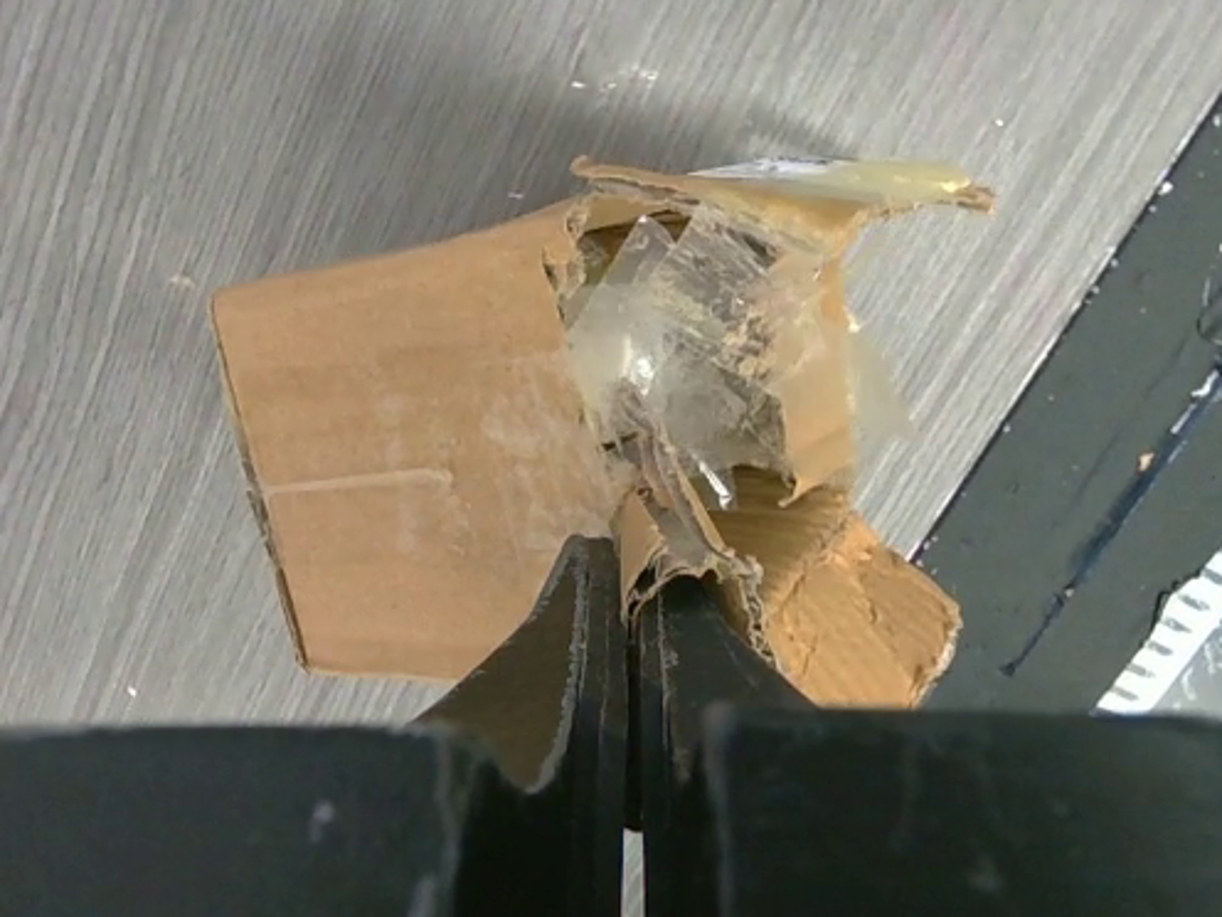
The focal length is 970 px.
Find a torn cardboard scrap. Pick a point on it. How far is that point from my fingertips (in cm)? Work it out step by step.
Where the fingertips would meet: pixel (628, 555), depth ≈ 14.9 cm
Torn cardboard scrap: pixel (624, 358), depth ≈ 14.0 cm
Ahead = object depth − fingertip depth = 14.0 − 14.9 = -0.9 cm
Right of the fingertips ≈ 0.0 cm
Down from the fingertips ≈ -2.9 cm
Total distance = √(ahead² + right² + down²) = √((-0.9)² + 0.0² + (-2.9)²) = 3.0 cm
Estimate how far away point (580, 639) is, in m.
0.098
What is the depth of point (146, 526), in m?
0.292
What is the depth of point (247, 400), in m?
0.181
